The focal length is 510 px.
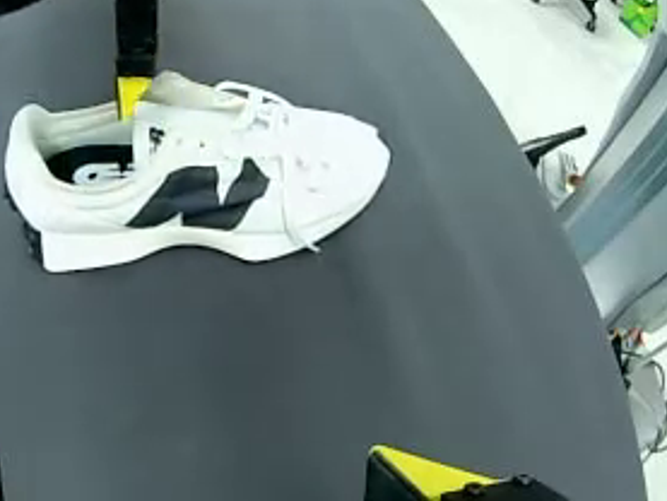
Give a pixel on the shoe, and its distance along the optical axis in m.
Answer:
(191, 169), 0.314 m

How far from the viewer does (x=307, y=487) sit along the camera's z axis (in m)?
0.31

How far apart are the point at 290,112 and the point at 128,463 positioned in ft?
0.89

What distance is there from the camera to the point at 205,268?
36.9cm

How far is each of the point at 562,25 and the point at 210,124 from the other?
2794 millimetres

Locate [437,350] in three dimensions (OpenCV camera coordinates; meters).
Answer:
(0.082, 0.075, 0.383)

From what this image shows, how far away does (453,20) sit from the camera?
2102 millimetres

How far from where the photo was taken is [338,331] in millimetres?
370

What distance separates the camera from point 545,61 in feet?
7.02

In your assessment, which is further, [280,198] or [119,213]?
[280,198]

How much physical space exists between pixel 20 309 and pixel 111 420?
0.11 metres

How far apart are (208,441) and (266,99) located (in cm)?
23.8

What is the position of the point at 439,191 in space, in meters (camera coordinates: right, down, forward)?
(0.100, -0.054, 0.466)

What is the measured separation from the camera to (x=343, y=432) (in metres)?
0.33

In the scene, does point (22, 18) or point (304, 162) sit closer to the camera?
point (304, 162)

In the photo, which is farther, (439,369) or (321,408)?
(439,369)

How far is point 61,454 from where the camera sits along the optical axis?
0.899 ft

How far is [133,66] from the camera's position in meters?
0.24
